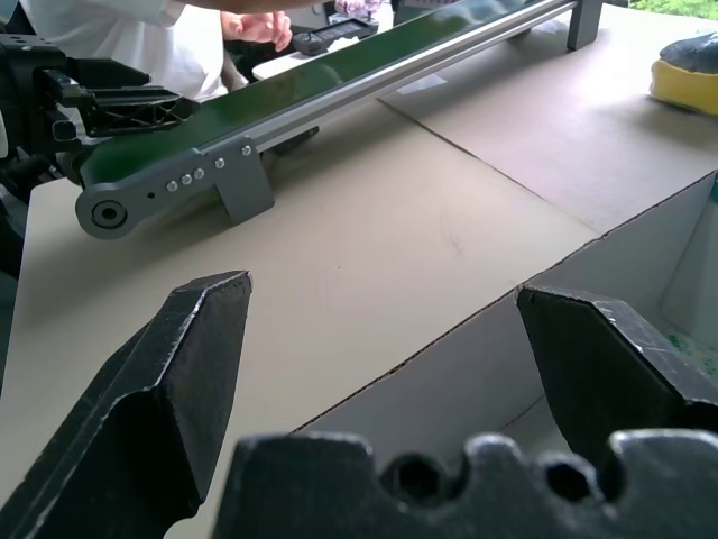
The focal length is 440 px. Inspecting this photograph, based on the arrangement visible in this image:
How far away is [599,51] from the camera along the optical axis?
528 millimetres

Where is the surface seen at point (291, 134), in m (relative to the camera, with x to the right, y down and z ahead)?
(-0.051, -0.114, 0.371)

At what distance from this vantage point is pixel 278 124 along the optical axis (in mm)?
361

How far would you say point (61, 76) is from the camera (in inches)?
11.31

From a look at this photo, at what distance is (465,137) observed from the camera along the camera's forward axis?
42.9 cm

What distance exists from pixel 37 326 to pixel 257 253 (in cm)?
17.1

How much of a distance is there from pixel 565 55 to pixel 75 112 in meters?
0.53

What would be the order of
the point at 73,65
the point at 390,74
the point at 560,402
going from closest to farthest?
the point at 560,402
the point at 73,65
the point at 390,74

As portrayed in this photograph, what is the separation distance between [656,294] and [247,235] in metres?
0.29

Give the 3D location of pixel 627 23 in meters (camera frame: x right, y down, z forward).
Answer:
(0.363, -0.326, 0.577)

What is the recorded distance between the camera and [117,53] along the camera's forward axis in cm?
72.6

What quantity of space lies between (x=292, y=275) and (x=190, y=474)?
261mm

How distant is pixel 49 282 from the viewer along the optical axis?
1.192ft

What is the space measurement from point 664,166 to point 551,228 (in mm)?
123

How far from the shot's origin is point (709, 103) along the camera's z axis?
37.7 cm

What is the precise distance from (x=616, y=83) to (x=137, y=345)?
1.796ft

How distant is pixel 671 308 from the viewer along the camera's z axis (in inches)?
10.59

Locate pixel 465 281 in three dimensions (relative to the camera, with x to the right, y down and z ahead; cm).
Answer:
(7.4, 0.7, 29.3)

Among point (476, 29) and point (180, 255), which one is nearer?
point (180, 255)

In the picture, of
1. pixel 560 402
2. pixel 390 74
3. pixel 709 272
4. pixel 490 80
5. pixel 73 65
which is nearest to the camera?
pixel 560 402

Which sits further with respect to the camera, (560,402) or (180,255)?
(180,255)

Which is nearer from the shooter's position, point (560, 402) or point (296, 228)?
point (560, 402)

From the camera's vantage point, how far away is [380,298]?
29.3 centimetres
